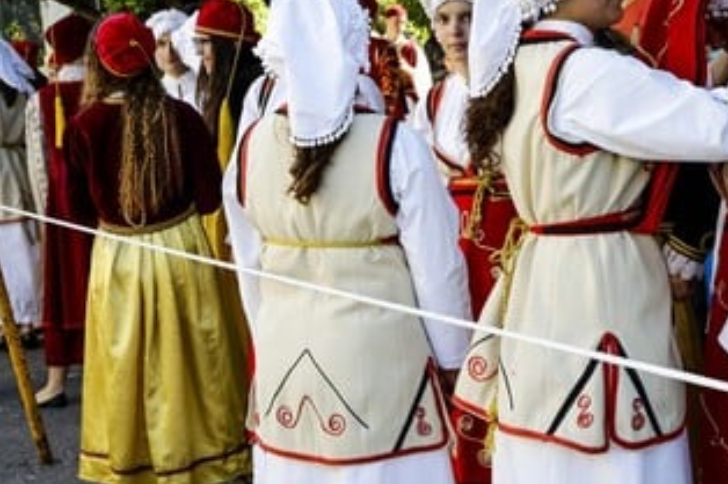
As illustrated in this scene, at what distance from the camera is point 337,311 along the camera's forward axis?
3.40 metres

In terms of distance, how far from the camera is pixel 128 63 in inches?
197

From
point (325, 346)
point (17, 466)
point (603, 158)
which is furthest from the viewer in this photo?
point (17, 466)

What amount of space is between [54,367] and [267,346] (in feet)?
13.4

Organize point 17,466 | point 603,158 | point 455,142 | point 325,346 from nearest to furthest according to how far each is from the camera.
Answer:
point 603,158 < point 325,346 < point 455,142 < point 17,466

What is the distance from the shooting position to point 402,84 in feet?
24.2

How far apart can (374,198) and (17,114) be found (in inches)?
224

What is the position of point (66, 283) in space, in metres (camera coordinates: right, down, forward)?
(-1.64, 0.23, 7.09)

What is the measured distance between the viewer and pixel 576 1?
2.90 metres

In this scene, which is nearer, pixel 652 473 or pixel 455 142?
pixel 652 473

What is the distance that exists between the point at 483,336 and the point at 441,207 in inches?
14.7

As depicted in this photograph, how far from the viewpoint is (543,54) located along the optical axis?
2883 millimetres

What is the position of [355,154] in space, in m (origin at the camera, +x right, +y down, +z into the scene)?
(-0.02, -0.23, 3.37)

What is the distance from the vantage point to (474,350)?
10.8 feet

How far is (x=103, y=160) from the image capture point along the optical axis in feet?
17.0

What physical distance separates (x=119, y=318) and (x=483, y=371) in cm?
240

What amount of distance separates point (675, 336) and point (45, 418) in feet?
15.8

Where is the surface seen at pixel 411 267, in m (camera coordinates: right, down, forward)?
(0.13, 0.07, 3.45)

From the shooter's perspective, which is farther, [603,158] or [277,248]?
[277,248]

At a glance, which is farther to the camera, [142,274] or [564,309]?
[142,274]

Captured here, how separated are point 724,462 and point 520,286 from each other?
747 mm

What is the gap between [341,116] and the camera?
3.32 meters

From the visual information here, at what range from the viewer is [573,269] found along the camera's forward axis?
2926mm
